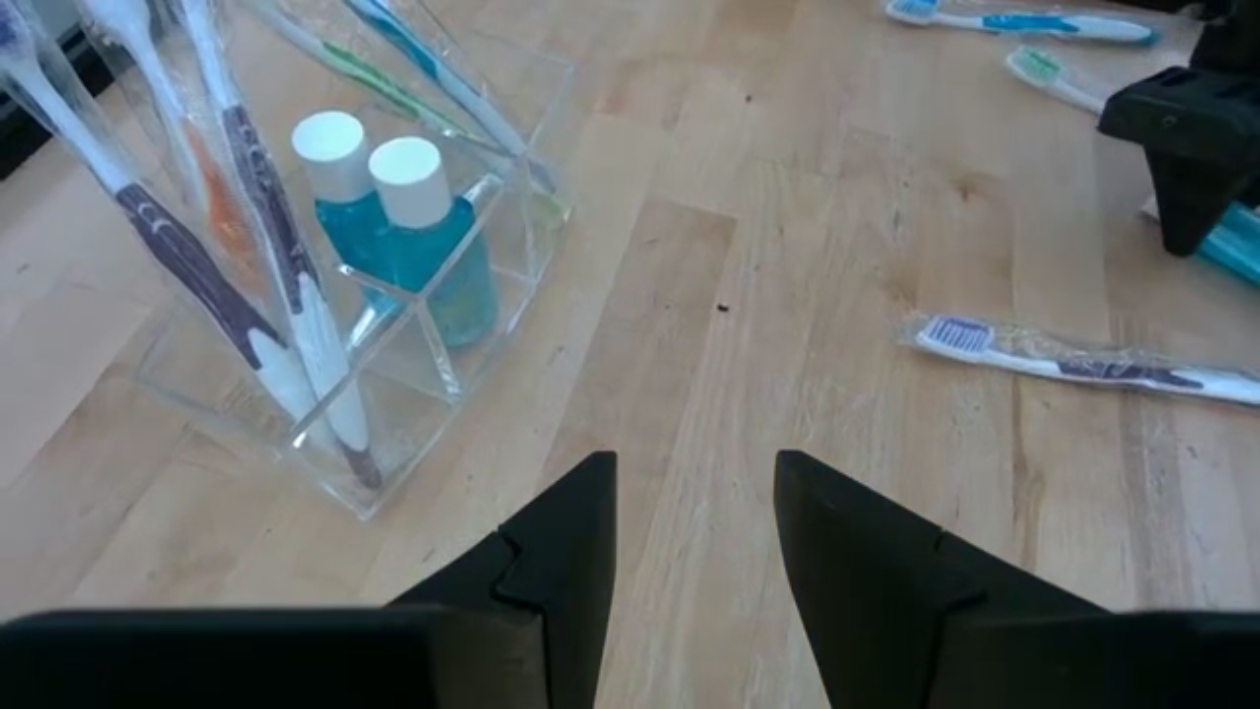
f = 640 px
Q: With axes x right, y down, z forward, give the vector in cm that goes from the camera to the small blue bottle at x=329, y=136.
A: (-9.7, -7.1, 20.2)
